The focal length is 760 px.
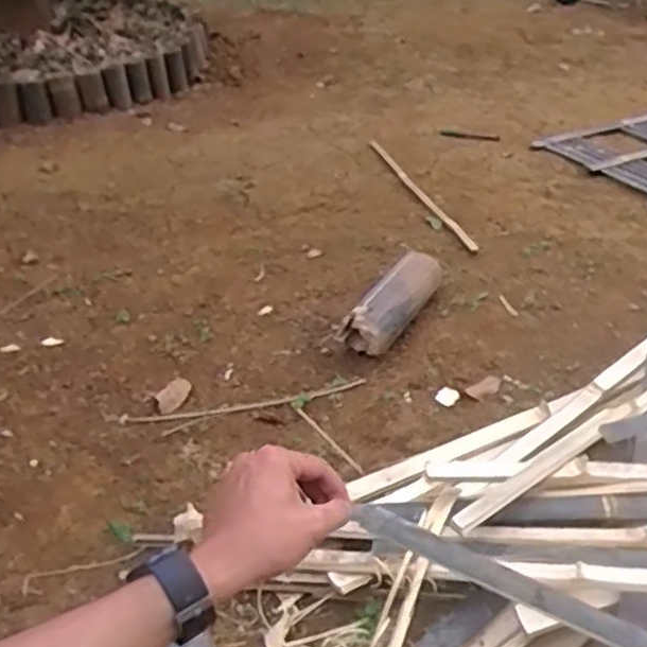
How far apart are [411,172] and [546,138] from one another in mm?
593

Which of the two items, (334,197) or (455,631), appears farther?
(334,197)

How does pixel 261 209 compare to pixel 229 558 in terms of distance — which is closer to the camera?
pixel 229 558

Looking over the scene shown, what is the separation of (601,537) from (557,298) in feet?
2.666

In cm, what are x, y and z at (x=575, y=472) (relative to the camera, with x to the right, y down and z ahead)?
(37.0, 21.9, 109.7)

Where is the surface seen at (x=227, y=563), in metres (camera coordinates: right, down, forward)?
(-0.058, 0.147, 0.477)

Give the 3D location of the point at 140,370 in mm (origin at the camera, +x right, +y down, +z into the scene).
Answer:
(-358, 92, 1545)

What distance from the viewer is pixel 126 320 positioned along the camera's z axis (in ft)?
5.397

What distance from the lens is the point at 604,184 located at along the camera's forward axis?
2312mm

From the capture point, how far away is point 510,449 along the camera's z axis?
129.3 centimetres

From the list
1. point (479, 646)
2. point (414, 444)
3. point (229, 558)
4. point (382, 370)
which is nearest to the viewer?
point (229, 558)

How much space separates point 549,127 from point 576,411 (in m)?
1.731

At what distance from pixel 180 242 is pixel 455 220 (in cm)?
75.3

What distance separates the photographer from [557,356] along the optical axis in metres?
1.571

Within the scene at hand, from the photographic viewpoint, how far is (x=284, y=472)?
0.529m

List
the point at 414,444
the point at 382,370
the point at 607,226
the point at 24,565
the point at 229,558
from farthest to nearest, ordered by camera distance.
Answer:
1. the point at 607,226
2. the point at 382,370
3. the point at 414,444
4. the point at 24,565
5. the point at 229,558

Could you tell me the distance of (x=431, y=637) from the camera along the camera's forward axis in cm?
98.5

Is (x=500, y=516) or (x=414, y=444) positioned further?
(x=414, y=444)

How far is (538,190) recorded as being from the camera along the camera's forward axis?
7.408 feet

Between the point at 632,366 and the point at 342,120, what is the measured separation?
1.704 meters

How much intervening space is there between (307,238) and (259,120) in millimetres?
938

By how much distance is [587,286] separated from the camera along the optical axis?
1797mm

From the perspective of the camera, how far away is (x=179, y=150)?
260.2cm
